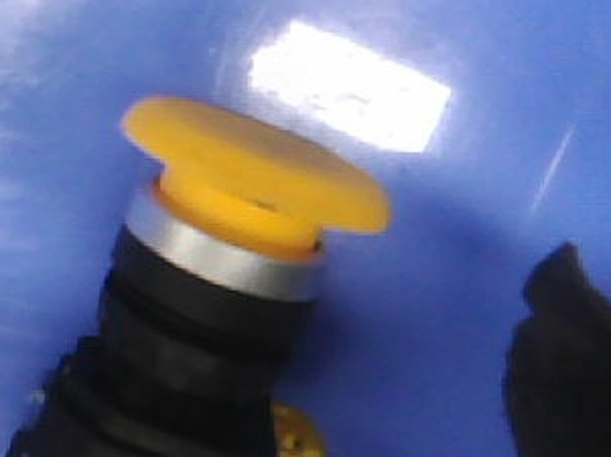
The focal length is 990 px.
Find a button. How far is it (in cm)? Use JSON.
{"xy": [191, 356], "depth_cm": 12.8}
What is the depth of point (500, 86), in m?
0.152
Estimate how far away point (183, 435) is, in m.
0.131
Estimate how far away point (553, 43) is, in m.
0.151
